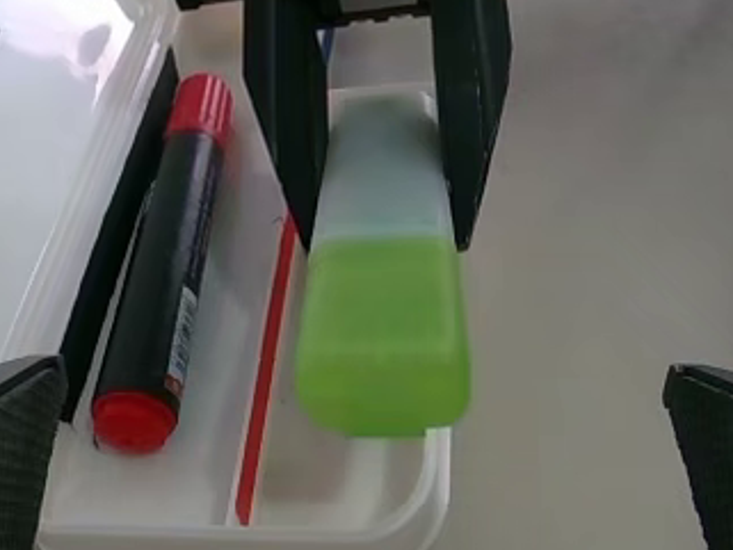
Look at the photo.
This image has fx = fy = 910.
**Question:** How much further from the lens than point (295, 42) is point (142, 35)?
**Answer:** Approximately 9.3 centimetres.

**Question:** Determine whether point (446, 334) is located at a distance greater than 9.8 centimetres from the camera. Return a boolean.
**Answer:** True

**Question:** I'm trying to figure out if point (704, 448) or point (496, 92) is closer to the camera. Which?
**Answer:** Point (704, 448).

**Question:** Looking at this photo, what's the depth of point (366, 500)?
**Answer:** Approximately 18.8 centimetres.

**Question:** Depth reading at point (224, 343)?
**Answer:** Approximately 22.7 centimetres.

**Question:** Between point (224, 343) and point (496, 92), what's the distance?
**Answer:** Approximately 9.4 centimetres.

